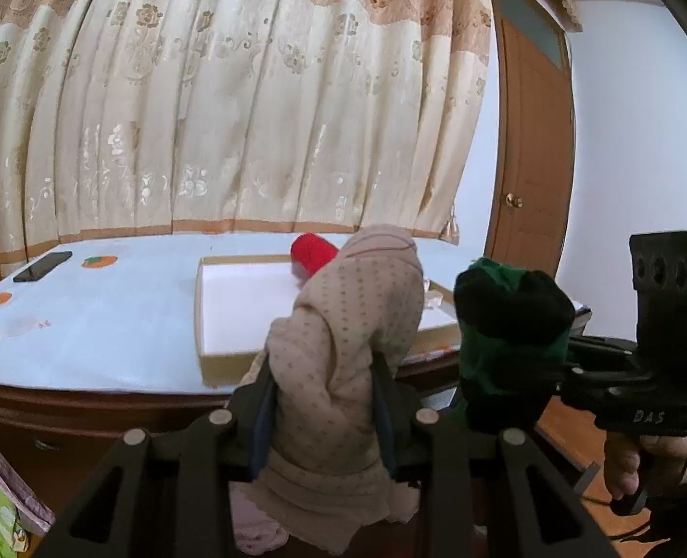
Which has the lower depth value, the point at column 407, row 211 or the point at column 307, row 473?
The point at column 307, row 473.
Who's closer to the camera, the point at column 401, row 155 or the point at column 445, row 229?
The point at column 401, row 155.
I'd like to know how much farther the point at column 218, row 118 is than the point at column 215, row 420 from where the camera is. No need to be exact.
0.50 m.
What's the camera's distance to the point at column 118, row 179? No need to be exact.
0.52 m.
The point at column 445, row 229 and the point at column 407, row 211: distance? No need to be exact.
0.21 m.
